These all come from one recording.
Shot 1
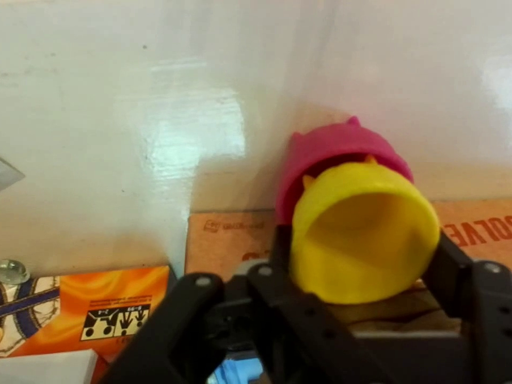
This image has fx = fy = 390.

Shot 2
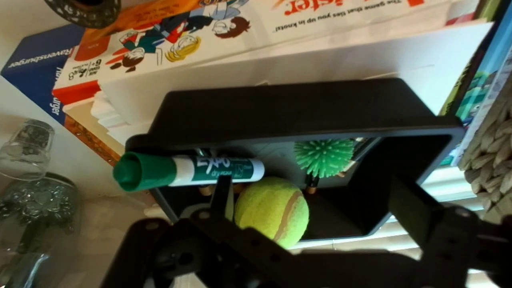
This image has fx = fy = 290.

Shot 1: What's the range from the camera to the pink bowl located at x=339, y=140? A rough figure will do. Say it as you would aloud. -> One hundred fifty-six millimetres.
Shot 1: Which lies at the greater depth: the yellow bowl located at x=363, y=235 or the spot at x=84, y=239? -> The spot at x=84, y=239.
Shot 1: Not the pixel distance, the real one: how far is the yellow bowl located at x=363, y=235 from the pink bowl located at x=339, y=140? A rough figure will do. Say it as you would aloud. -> Forty-five millimetres.
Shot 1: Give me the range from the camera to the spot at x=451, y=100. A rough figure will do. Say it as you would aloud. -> One hundred seventy-one millimetres.
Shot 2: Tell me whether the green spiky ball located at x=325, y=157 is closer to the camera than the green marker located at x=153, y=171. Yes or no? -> No.
